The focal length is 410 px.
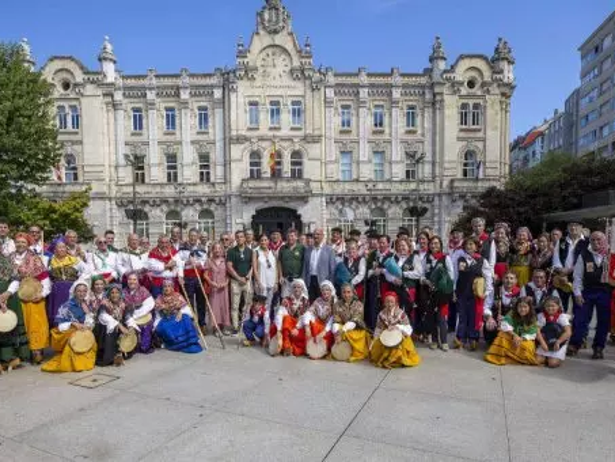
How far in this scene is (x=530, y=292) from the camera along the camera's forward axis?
727 cm

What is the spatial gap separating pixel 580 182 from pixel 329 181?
16.5 meters

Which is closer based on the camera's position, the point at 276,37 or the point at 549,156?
the point at 276,37

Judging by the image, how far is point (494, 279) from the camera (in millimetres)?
7575

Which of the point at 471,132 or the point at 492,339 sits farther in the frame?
the point at 471,132

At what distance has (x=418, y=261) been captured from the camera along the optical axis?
7642mm

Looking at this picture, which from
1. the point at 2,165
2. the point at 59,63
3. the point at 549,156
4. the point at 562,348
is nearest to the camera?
the point at 562,348

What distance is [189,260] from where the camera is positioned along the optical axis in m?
9.00

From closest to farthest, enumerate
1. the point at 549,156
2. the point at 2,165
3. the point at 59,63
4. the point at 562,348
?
the point at 562,348
the point at 2,165
the point at 59,63
the point at 549,156

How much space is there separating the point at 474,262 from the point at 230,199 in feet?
86.5

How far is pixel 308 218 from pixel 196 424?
28.0m

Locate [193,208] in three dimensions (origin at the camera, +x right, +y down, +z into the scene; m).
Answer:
(-9.18, -1.81, 32.20)

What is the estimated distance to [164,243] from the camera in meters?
8.32

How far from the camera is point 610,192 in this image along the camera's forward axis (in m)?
17.0

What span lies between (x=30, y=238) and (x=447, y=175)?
102 ft

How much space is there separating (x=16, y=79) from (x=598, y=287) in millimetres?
18635

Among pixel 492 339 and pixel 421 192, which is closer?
pixel 492 339

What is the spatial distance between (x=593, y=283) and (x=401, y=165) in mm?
27688

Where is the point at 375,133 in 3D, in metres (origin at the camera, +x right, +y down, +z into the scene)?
(5.51, -7.94, 33.42)

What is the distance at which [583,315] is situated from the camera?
705 cm

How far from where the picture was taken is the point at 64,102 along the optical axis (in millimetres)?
31296

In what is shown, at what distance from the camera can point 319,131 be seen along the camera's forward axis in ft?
107

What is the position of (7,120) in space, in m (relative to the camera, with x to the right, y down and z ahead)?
(-11.07, -4.09, 14.50)
